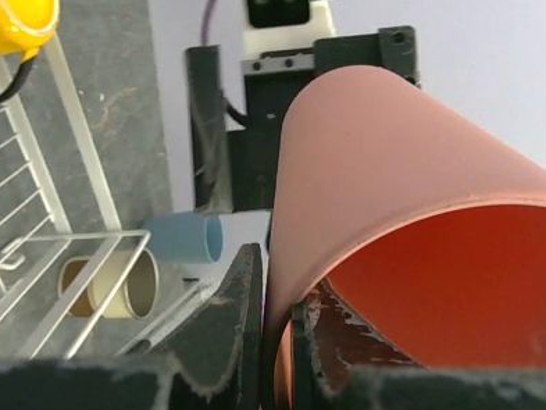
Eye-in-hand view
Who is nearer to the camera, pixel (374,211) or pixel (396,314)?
pixel (374,211)
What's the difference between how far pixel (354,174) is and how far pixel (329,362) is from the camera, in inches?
1.8 inches
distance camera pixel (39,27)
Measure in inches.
14.2 inches
